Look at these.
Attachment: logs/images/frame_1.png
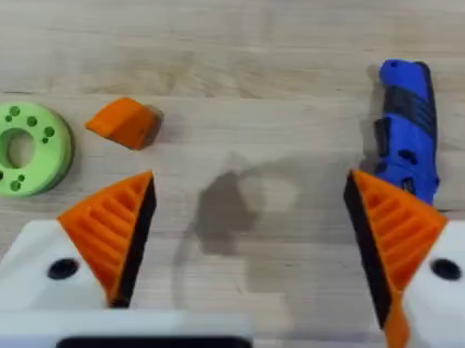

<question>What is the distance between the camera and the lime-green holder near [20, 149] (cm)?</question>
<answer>about 39.1 cm</answer>
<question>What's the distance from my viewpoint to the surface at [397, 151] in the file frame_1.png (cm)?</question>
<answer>about 34.1 cm</answer>
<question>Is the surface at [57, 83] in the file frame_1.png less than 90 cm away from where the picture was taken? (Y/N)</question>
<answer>Y</answer>
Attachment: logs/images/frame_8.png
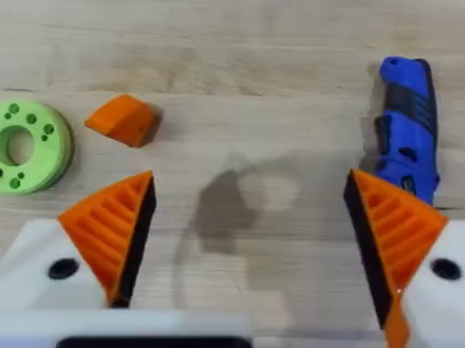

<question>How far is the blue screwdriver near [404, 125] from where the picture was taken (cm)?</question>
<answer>about 34.1 cm</answer>
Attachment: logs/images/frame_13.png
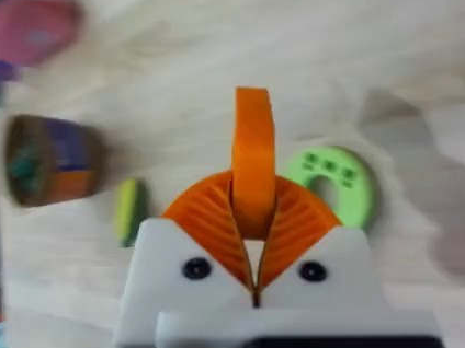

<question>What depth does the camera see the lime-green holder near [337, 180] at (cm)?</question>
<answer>about 35.0 cm</answer>
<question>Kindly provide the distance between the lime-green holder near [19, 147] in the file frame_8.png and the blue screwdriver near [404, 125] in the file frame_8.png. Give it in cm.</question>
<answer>about 35.7 cm</answer>
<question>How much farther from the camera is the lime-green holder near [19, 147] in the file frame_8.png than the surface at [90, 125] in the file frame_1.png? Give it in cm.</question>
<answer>8.7 cm</answer>
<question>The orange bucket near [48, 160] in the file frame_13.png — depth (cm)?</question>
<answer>about 55.2 cm</answer>
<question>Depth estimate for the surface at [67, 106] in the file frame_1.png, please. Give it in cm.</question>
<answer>about 39.3 cm</answer>
